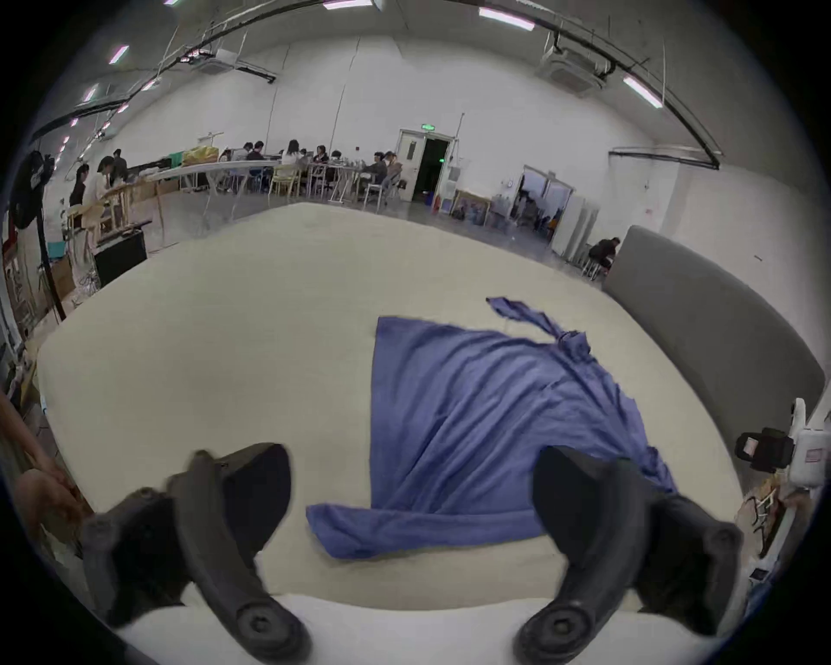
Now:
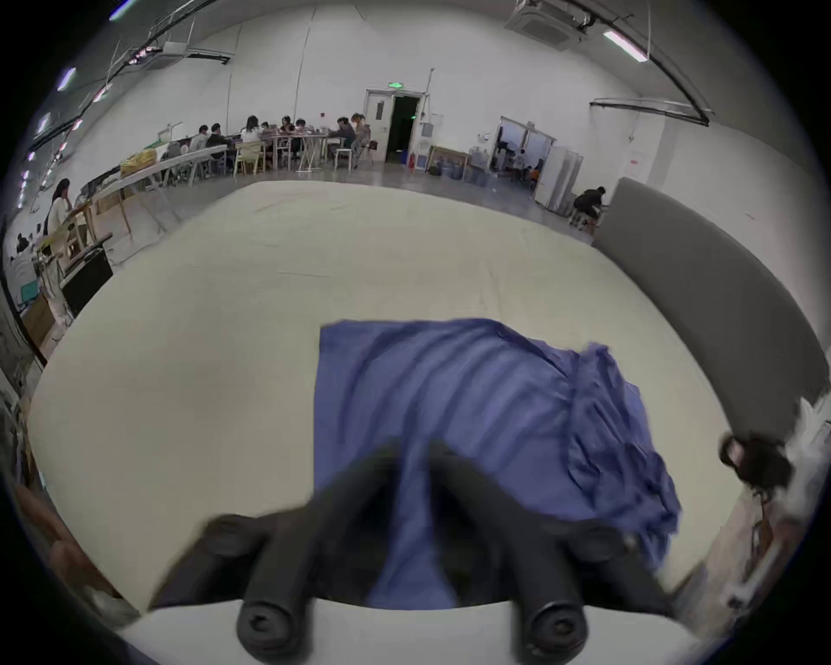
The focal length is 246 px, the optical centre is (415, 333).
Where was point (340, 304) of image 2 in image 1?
[390, 307]
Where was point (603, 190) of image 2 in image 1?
[617, 240]
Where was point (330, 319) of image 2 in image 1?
[383, 316]
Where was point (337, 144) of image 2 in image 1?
[368, 180]
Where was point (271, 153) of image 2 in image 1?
[305, 179]
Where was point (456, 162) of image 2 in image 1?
[479, 208]
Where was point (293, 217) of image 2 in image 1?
[341, 236]
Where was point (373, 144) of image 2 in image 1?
[402, 184]
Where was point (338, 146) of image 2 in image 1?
[369, 181]
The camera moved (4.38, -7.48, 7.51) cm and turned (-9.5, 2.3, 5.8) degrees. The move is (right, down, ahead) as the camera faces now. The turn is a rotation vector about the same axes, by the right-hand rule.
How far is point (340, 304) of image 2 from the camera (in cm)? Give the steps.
Match in image 1: (390, 307)
Lens distortion: small
Corrected for the turn = (390, 307) rotated by (9.5, -2.3, -5.8) degrees = (374, 268)
Disparity in y = 268 - 304 = -36 px
Pixels from centre = 268 - 333 = -65 px
Depth = (focal length × move down - pixels from centre × move ahead) / disparity = (246 × (-7.48) - (-65) × 7.51) / (-36) = (-1840.08 - (-488.15)) / (-36) = -1351.93 / (-36) = 37.6 cm
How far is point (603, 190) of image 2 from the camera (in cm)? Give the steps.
Match in image 1: (617, 240)
Lens distortion: too large to triangulate
Depth by eye ≈ 386.3 cm
